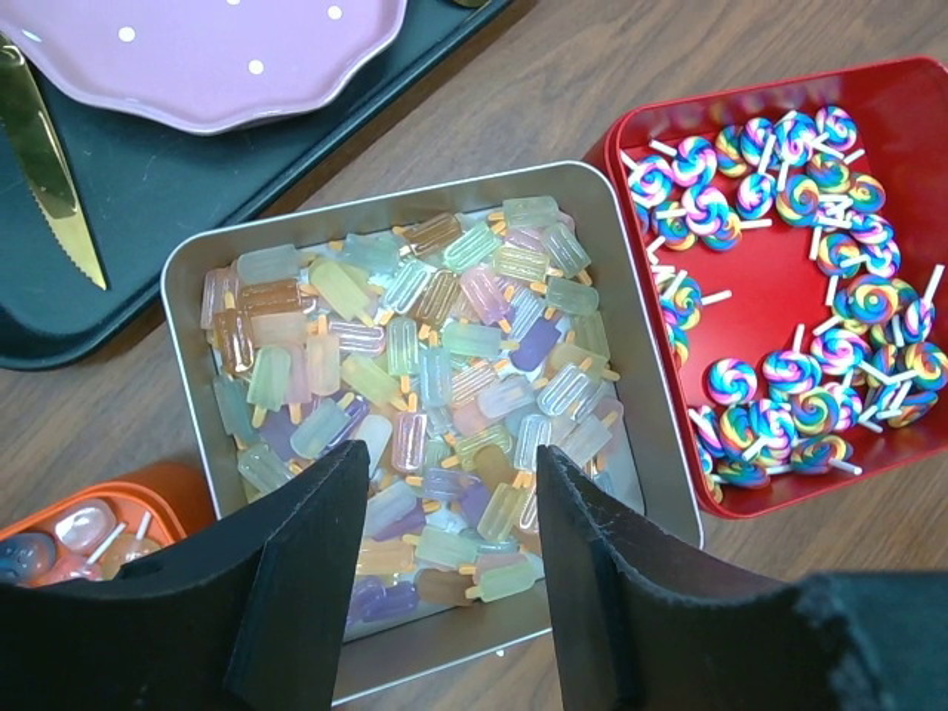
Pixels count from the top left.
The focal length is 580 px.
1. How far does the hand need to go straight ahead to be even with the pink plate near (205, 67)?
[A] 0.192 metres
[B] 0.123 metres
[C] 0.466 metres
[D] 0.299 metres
A
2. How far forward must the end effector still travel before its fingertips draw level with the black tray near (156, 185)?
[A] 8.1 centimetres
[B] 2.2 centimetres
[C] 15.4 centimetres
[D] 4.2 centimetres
C
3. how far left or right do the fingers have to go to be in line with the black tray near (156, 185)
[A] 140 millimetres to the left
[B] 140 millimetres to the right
A
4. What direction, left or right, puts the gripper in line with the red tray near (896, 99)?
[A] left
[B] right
B
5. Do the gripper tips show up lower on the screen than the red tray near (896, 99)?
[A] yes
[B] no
A
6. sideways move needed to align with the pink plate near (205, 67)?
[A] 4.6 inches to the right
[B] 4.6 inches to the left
B
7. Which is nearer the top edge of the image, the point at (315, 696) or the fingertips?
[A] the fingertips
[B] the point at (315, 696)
A
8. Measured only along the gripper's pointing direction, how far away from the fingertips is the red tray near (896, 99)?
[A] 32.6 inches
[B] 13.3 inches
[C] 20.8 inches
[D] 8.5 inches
D
